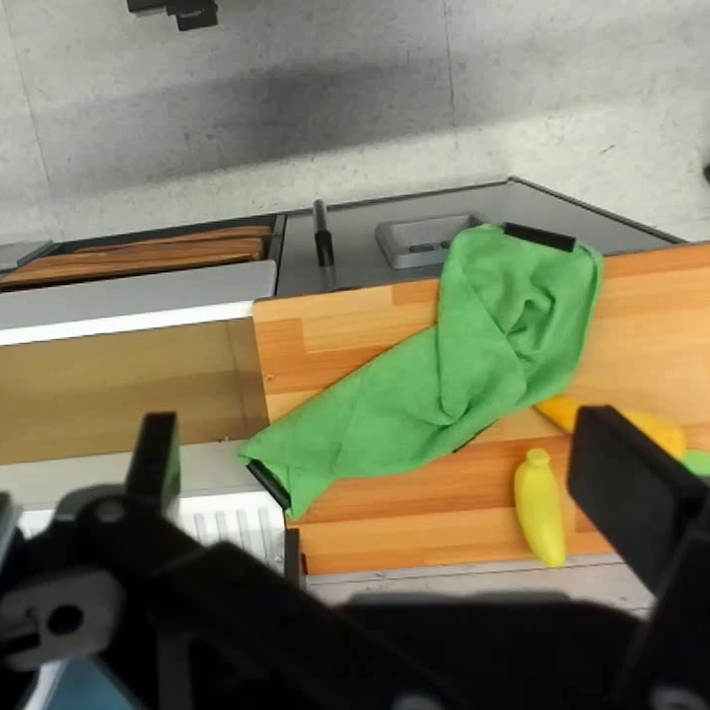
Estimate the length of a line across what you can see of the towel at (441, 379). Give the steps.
True span ≈ 24.0 cm
Opposite edges: (341, 478), (581, 243)
Apparent span = √((581 - 341)² + (478 - 243)²) = 336 px
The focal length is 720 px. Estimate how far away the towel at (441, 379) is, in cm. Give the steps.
Depth = focal length · true span / apparent span = 720 · 24.0 / 336 = 51.4 cm
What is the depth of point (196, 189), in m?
1.07
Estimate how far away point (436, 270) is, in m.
0.55
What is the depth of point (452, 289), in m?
0.51
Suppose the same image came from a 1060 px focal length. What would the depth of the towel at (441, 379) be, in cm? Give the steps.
Depth = focal length · true span / apparent span = 1060 · 24.0 / 336 = 75.7 cm
